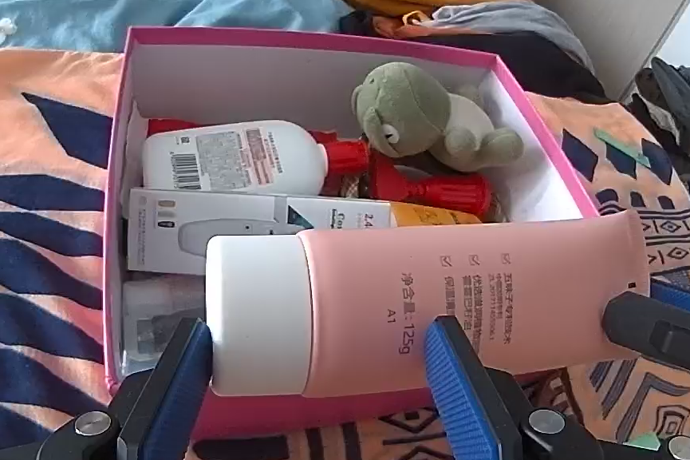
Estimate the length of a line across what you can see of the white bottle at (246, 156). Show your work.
True size ≈ 15.0 cm
Endpoints: (143, 153), (367, 160)
Size in pixels = sqrt((367 - 143)^2 + (160 - 153)^2) = 224 px
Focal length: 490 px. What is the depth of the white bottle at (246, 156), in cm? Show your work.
Distance = focal length * true size / size in pixels = 490 * 15.0 / 224 = 32.8 cm
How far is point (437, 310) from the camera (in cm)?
12.4
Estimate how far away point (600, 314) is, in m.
0.147
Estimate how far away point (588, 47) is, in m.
1.850
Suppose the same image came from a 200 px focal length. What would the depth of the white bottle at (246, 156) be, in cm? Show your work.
Distance = focal length * true size / size in pixels = 200 * 15.0 / 224 = 13.4 cm
